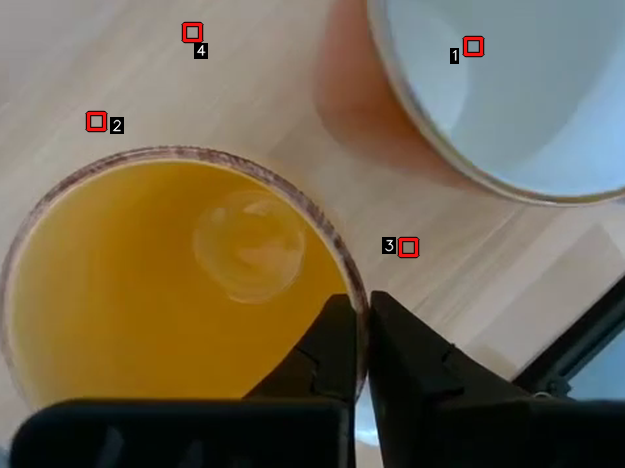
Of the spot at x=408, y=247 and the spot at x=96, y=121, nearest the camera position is the spot at x=96, y=121.
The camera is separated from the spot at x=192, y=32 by 0.199 m.
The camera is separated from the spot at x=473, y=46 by 0.223 m.
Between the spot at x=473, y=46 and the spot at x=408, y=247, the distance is 0.111 m.
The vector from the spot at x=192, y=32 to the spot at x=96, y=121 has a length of 0.062 m.
